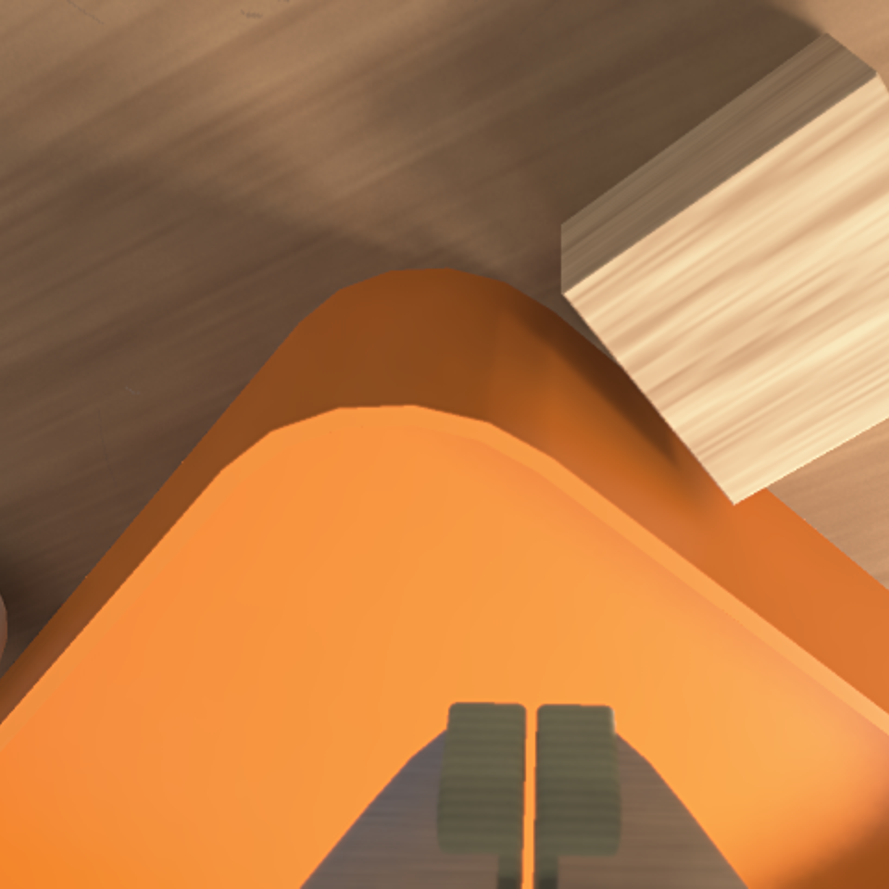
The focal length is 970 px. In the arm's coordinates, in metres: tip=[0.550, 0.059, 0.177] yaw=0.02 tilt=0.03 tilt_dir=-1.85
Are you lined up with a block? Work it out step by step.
Block: at (786, 273)
Going straight down, the gripper lands at: (543, 342)
Error right in the picture: about 0.039 m
Error up in the picture: about 0.028 m
Picture right, in the arm's axes = (cos(yaw), sin(yaw)) = (cos(0.02), sin(0.02)) = (1.000, 0.020)
Picture up, in the arm's axes = (-sin(yaw), cos(yaw)) = (-0.020, 1.000)
Move = error right * picture right + error up * picture up = 0.039 * (1.000, 0.020) + 0.028 * (-0.020, 1.000) = (0.038, 0.029) m
Goal = tip + move = (0.550, 0.059) + (0.038, 0.029) = (0.588, 0.088) m
Distance to move = sqrt(0.038^2 + 0.029^2) = 0.048 m
Lined up (within 0.02 m)? 0.048 >= 0.02, so no
